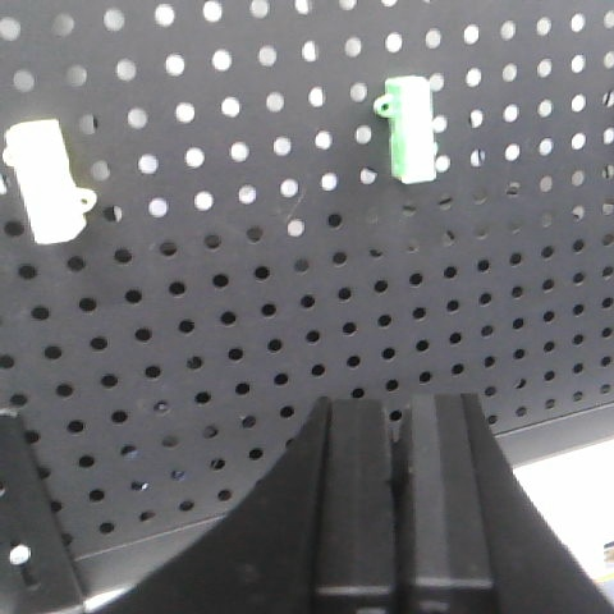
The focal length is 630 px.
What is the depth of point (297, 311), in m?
0.263
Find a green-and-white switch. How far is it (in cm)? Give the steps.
Position in the image: (404, 105)
Edge pixels: (400, 77), (411, 183)
Span in pixels = sqrt((411 - 400)^2 + (183 - 77)^2) = 107 px
Actual span ≈ 4.0 cm
Depth = focal length * actual span / span in pixels = 630 * 4.0 / 107 = 23.6 cm
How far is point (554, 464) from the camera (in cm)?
32.1
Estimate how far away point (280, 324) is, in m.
0.262
